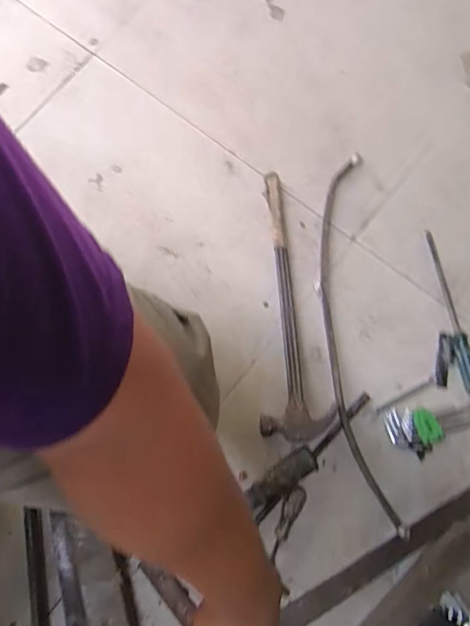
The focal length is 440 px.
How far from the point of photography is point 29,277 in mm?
154

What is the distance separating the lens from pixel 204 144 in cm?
81.2

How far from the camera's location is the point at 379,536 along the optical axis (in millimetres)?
634

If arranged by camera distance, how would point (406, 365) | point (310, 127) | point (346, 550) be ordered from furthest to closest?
1. point (310, 127)
2. point (406, 365)
3. point (346, 550)

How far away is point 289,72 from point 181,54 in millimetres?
205

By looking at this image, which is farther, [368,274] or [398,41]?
[398,41]

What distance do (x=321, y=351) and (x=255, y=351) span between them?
104mm

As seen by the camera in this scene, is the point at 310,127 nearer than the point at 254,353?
No

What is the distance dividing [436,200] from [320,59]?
33.6 cm

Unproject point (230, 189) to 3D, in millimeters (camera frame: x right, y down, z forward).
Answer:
(-11, -210, 783)

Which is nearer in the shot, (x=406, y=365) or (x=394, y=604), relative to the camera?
(x=394, y=604)

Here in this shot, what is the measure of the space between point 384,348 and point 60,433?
62.6cm

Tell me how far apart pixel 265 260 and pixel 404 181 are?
0.282m

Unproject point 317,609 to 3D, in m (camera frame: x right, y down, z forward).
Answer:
(0.116, 0.421, 0.602)

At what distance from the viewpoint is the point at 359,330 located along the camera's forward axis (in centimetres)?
73.7

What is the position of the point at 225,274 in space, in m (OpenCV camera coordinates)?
(-0.018, -0.063, 0.751)

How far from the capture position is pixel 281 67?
2.800 ft

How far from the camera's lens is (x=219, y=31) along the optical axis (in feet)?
2.885

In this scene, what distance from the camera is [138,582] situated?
606mm

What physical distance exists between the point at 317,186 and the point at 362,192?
7.7 cm

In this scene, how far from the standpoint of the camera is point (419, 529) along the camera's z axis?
0.635m

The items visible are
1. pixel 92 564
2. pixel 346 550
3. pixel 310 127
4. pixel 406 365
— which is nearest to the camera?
pixel 92 564

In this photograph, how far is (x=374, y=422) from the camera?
68.3cm
